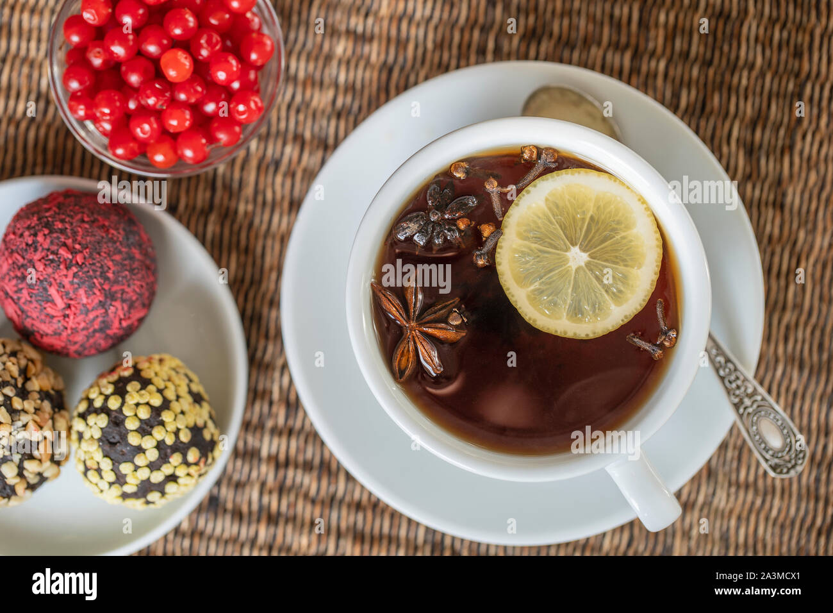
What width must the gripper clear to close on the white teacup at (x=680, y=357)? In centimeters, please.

10.2 centimeters

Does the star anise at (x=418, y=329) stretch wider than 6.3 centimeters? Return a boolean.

False

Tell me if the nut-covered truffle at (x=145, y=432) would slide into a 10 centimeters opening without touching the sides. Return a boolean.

True

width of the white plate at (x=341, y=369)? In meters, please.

0.151 meters

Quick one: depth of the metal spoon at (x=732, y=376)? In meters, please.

0.290 meters

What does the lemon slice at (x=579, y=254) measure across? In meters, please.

0.050 meters

